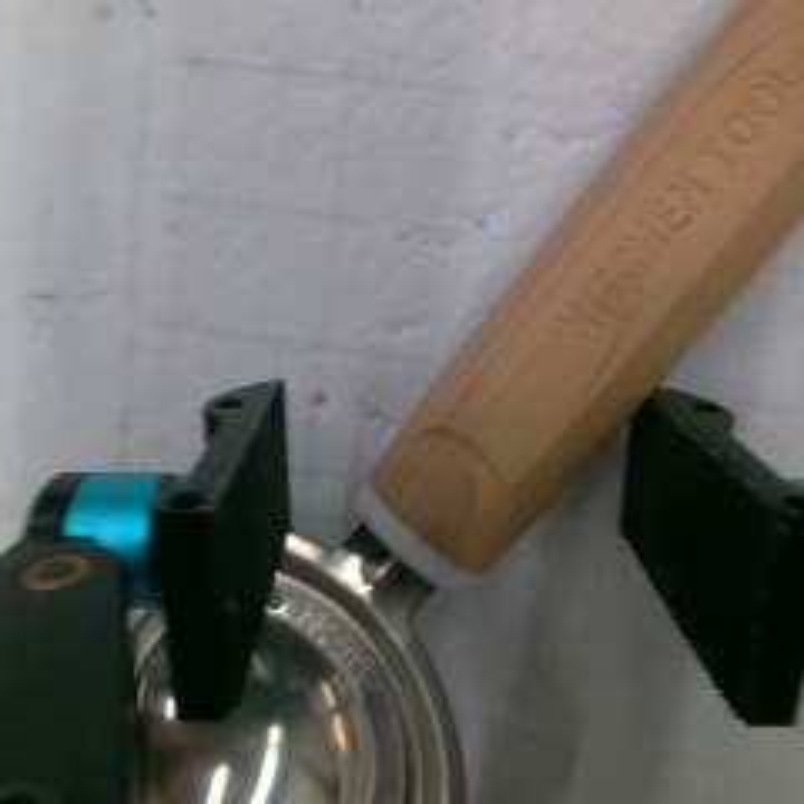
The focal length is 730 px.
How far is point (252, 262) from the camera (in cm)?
11.1
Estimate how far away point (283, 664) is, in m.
0.100
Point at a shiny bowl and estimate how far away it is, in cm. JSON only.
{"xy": [350, 705], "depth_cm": 9.9}
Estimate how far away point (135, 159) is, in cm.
10.9
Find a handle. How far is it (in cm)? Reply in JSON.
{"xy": [668, 252], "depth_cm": 8.8}
